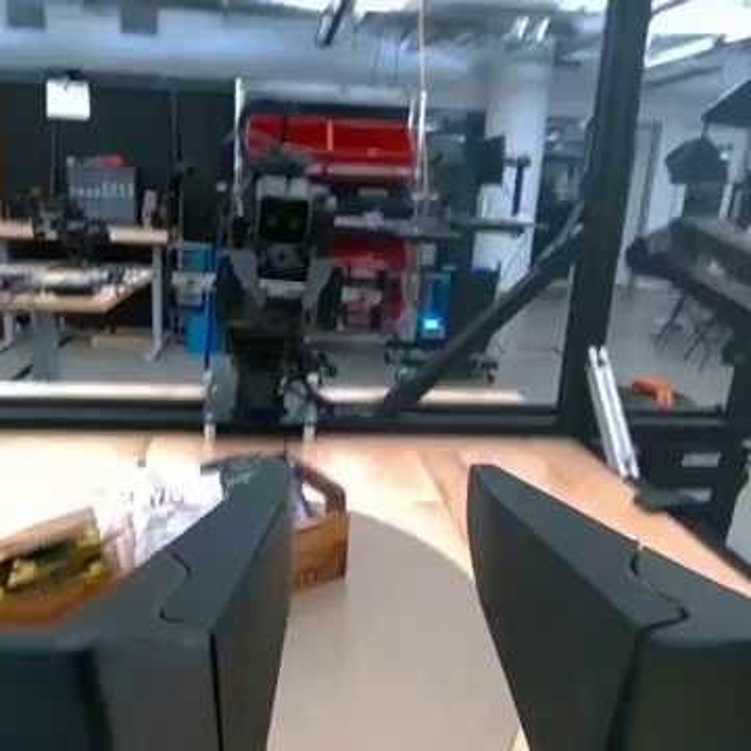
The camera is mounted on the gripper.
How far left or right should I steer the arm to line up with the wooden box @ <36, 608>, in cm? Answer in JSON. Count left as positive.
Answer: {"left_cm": 15.9}
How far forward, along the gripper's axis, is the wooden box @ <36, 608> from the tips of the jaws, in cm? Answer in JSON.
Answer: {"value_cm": 18.9}
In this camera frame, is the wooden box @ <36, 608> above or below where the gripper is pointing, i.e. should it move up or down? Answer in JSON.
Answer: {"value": "down"}
